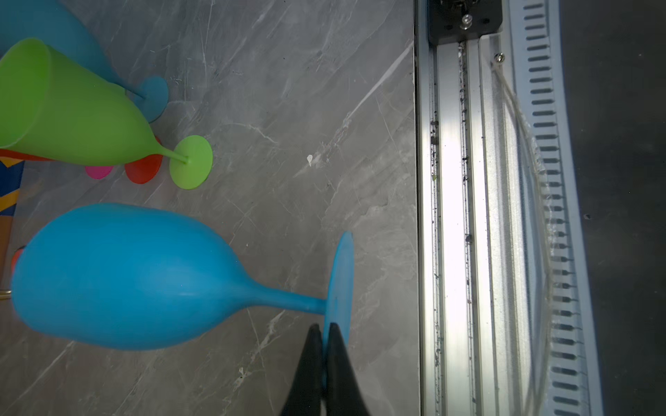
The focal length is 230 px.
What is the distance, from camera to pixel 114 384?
32.1 cm

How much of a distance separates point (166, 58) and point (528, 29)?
489 millimetres

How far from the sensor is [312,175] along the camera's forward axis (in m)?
0.28

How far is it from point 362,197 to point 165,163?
0.975 feet

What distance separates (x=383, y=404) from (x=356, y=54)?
0.36 m

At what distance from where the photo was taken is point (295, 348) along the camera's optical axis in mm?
262

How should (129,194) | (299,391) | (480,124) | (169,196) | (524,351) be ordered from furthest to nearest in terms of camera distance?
(129,194) → (169,196) → (480,124) → (524,351) → (299,391)

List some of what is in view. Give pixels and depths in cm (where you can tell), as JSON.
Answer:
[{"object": "blue wine glass", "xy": [125, 277]}, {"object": "metal rail", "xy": [454, 215], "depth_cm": 24.0}]

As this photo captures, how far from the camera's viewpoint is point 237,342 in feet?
0.92

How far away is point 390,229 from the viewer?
9.93 inches

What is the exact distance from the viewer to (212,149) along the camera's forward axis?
328mm

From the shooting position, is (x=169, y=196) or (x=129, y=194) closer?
(x=169, y=196)

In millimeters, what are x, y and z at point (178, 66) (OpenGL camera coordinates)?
(-232, 203, -367)

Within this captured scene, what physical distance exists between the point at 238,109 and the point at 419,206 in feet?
0.88

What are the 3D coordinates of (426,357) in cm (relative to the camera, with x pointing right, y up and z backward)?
(9.9, -14.1, -23.0)

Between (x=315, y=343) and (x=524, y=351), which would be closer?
(x=315, y=343)

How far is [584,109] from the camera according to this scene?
0.22m

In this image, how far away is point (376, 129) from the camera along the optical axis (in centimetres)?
27.0
